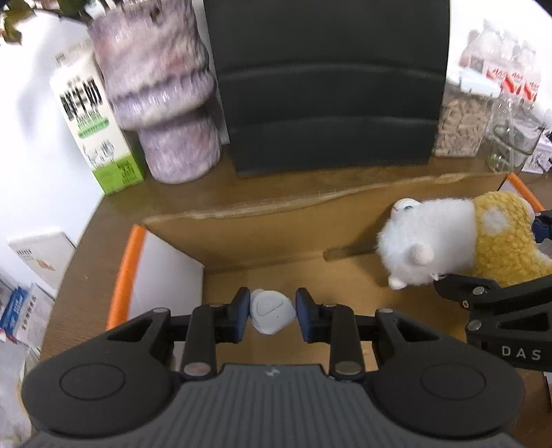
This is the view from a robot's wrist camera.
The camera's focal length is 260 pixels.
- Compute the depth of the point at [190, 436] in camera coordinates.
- 0.035 meters
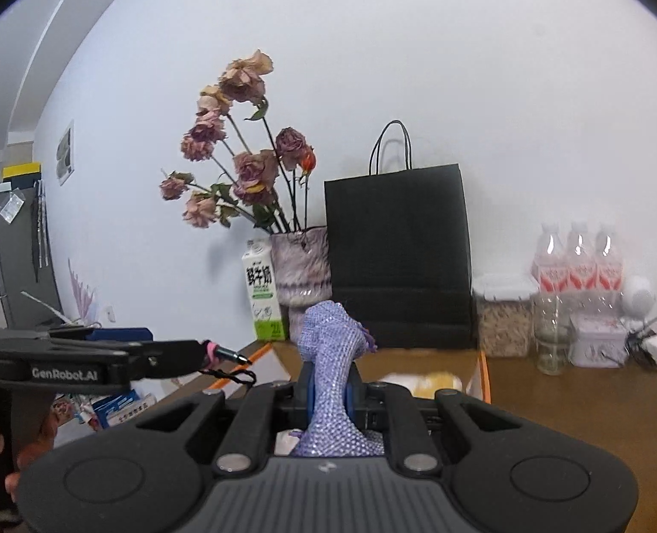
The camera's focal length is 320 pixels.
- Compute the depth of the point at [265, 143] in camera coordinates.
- 0.736 meters
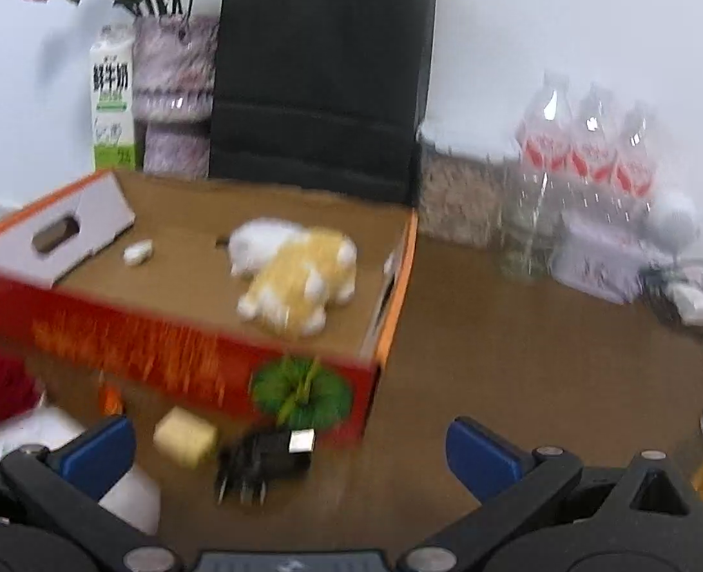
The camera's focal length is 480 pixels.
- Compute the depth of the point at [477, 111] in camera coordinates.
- 0.584 meters
